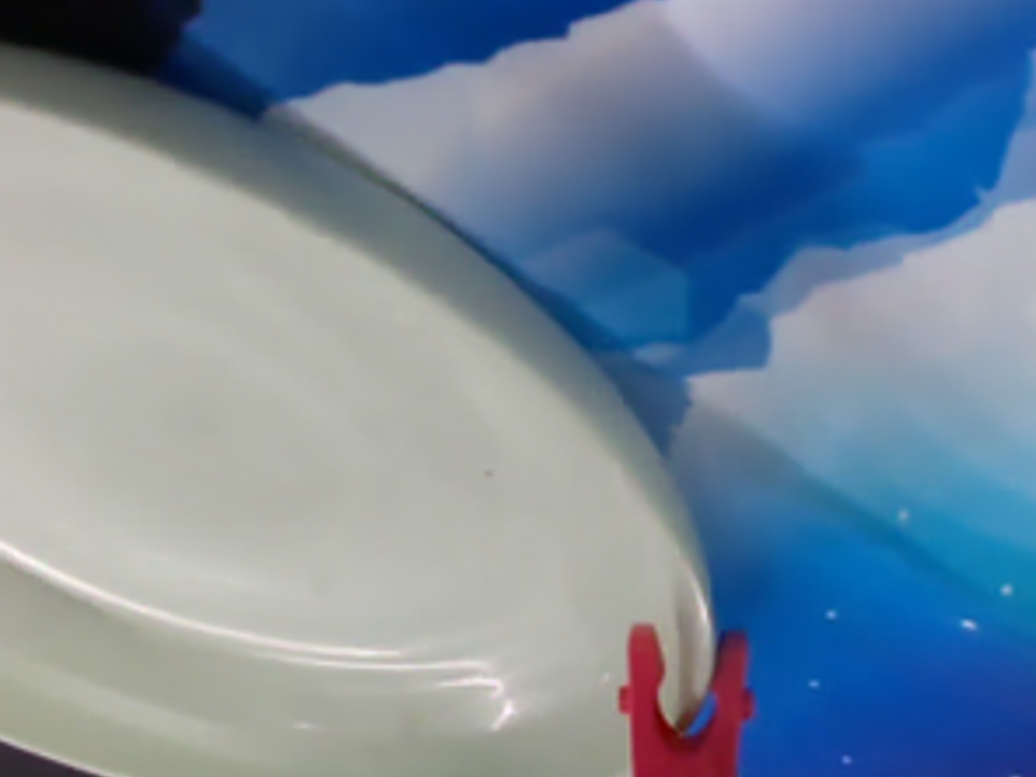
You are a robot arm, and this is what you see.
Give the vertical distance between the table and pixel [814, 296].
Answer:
0 cm
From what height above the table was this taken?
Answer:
16 cm
